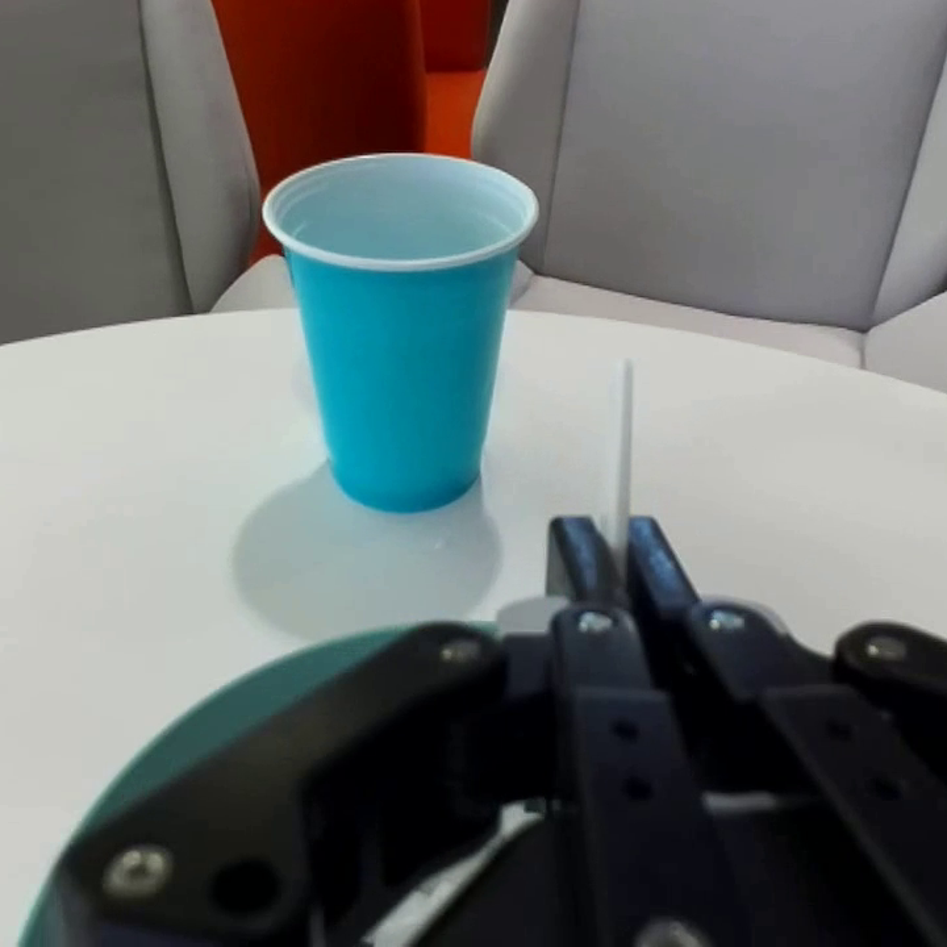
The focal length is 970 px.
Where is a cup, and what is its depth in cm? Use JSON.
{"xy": [397, 228], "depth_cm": 37.4}
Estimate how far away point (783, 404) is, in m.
0.449
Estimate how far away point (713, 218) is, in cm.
113.1
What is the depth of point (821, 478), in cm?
40.7
